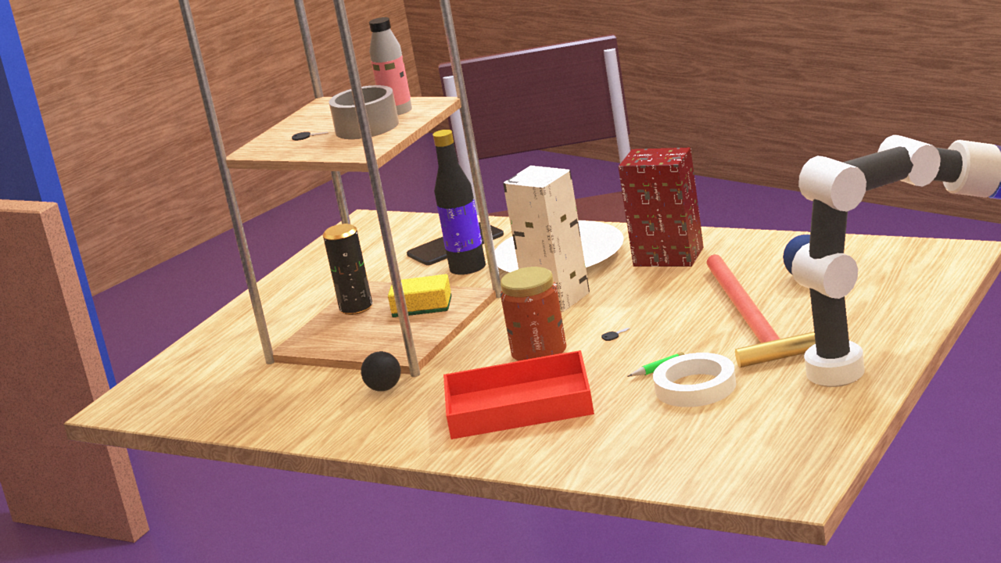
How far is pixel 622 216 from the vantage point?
168.05 inches

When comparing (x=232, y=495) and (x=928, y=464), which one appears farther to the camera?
(x=232, y=495)

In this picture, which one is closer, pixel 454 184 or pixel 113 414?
pixel 113 414

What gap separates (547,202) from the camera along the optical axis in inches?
104.92

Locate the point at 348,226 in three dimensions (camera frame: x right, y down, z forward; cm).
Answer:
(-23.2, -8.4, 279.3)

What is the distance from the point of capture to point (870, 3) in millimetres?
5002

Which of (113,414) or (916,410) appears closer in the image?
(113,414)

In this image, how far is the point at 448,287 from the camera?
9.185 ft

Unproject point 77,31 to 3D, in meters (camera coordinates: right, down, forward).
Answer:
(-1.258, -0.742, 5.431)

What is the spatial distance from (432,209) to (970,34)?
1.816 meters

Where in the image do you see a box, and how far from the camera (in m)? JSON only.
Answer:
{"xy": [661, 207], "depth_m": 2.780}

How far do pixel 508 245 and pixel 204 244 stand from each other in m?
3.073

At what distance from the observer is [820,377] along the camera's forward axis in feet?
7.799

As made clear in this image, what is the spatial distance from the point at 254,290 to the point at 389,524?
148.1 centimetres

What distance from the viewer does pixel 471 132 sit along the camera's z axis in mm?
2713

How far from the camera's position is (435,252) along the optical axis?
3.008 metres

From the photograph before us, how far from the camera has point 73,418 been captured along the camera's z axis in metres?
2.676

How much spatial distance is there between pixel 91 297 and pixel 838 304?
275.5 centimetres
